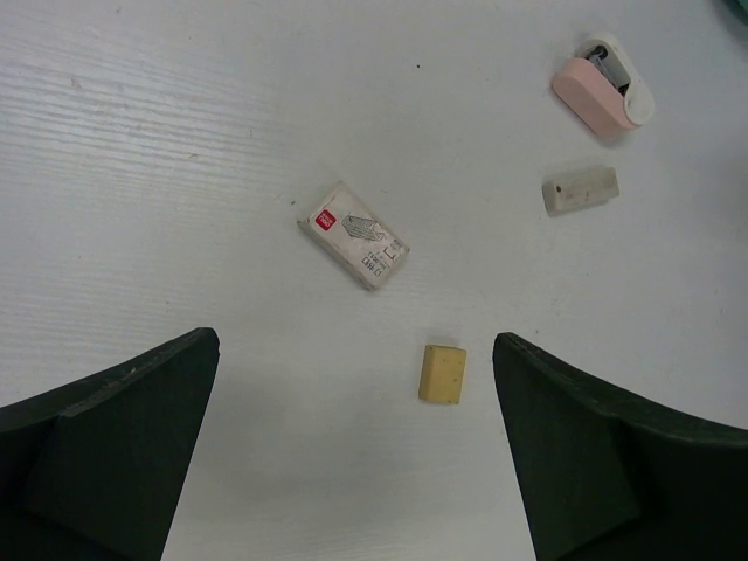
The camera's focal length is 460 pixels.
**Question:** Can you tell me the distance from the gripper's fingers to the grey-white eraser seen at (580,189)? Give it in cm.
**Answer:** 21.9 cm.

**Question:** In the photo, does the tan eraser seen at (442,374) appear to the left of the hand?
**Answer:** No.

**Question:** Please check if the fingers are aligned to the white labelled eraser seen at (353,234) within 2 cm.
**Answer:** No.

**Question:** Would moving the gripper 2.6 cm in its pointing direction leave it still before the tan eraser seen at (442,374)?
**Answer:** Yes.

